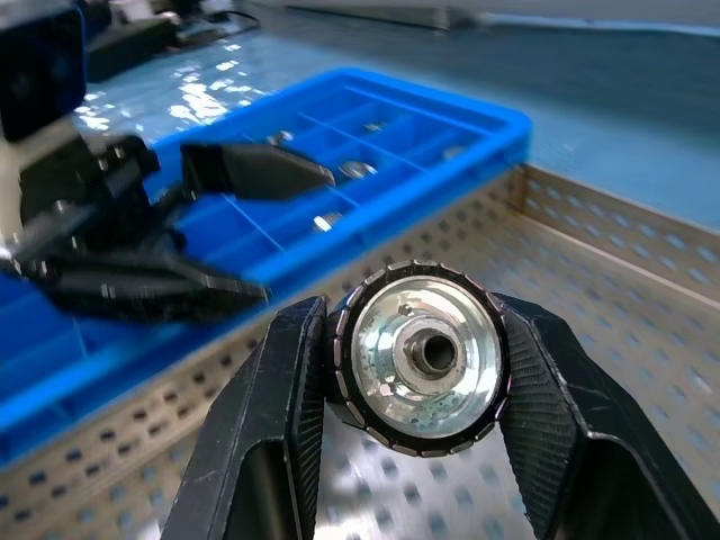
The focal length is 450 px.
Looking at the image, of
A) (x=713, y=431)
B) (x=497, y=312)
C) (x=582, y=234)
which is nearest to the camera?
(x=497, y=312)

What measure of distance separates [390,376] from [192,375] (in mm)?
148

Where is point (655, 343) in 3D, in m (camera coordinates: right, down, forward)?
(0.151, 0.035, 0.218)

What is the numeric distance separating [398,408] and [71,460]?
0.174 metres

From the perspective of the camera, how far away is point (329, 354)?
82mm

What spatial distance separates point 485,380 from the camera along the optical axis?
83mm

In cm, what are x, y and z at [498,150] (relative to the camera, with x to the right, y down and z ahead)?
(9.0, -7.6, 26.9)

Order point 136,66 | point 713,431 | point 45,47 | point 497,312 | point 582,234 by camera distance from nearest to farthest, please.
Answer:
point 497,312 < point 45,47 < point 713,431 < point 582,234 < point 136,66

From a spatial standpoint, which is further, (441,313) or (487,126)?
(487,126)

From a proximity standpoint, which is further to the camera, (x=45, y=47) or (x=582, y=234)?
(x=582, y=234)

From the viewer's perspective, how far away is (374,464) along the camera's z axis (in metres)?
0.196

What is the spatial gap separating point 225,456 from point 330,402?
2.9cm

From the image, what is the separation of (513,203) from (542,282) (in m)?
0.069

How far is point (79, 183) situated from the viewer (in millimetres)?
163

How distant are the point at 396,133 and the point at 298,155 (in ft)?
0.589

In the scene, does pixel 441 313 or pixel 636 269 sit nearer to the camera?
pixel 441 313

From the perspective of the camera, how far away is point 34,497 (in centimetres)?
18.3

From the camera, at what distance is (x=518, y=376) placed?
7.9 cm

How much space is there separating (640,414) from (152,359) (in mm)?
183

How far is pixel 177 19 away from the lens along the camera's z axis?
1.018 metres

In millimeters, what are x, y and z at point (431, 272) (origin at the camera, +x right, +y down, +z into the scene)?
(16, 0, 90)

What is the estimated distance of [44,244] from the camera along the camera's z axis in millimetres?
150

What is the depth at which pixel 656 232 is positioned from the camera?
236mm
